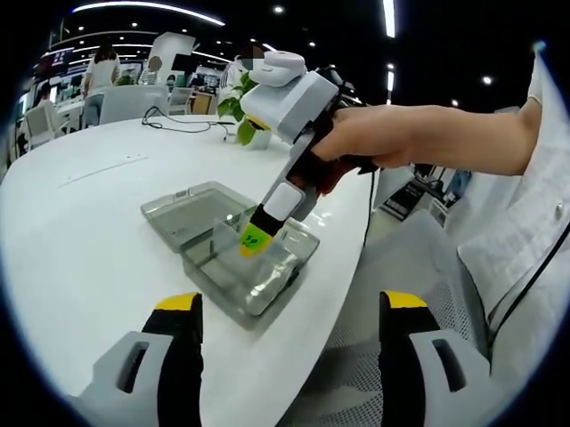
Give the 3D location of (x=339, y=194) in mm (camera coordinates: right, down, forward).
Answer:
(166, -62, 603)

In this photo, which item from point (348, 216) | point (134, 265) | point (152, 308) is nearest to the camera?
point (152, 308)

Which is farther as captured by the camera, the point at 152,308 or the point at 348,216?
the point at 348,216

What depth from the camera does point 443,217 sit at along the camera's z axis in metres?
1.822

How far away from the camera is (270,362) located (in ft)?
0.493

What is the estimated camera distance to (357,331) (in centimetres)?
21.1

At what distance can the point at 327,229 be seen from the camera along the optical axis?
40.0 centimetres

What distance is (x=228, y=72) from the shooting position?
3.642 ft

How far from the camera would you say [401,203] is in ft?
8.768

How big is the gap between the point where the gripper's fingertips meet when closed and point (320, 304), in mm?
143

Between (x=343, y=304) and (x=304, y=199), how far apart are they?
183 mm

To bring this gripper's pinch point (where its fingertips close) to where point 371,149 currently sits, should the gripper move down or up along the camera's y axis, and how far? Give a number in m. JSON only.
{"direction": "up", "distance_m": 0.108}

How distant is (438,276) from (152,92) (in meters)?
1.416

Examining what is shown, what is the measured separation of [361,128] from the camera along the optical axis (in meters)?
0.121

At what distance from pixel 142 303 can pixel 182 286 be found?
0.057m

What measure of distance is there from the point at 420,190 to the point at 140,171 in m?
3.123

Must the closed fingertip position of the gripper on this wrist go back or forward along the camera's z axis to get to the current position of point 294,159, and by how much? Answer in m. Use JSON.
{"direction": "forward", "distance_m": 0.022}

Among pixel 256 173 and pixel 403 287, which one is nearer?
pixel 403 287

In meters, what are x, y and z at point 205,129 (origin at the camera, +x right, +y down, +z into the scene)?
(-0.399, -0.397, 0.764)

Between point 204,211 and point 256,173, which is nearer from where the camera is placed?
point 204,211

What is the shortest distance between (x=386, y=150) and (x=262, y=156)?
1.913 ft

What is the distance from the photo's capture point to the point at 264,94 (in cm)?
13.0

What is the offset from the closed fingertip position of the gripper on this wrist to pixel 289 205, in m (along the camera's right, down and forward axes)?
(-0.004, -0.065, 0.032)

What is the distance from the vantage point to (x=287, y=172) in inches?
5.55

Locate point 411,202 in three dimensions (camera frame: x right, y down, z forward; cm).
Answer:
(193.7, -17.3, 254.6)

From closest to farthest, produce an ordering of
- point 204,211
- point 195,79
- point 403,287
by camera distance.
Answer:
1. point 403,287
2. point 204,211
3. point 195,79

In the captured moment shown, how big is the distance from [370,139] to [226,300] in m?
0.186
